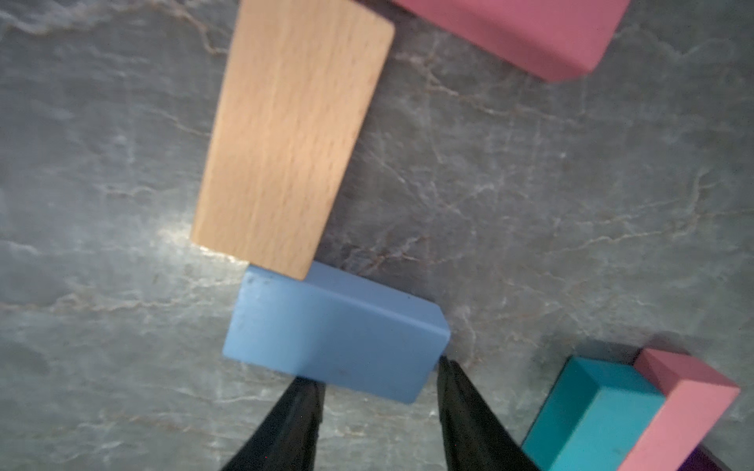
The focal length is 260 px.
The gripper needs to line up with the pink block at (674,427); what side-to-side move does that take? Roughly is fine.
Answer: 12 cm to the right
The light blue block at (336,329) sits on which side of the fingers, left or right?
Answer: left
